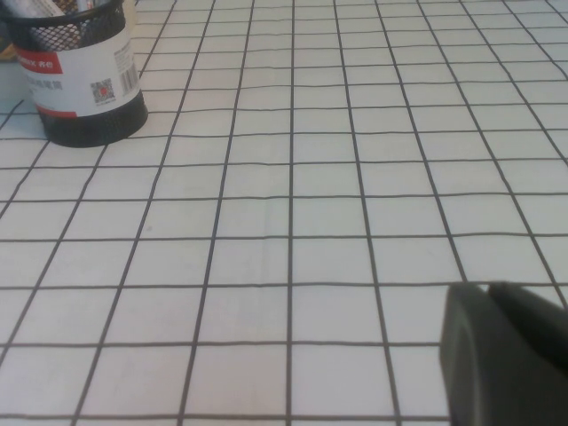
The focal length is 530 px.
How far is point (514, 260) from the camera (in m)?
0.305
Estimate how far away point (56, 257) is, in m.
0.324
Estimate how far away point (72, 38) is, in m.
0.366
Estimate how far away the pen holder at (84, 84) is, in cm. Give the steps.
True size ≈ 7.7 cm
Opposite edges: (25, 78), (133, 54)
Size in pixels = √((133 - 25)² + (78 - 54)²) = 111 px
Depth = focal length × true size / size in pixels = 530 × 7.7 / 111 = 36.8 cm
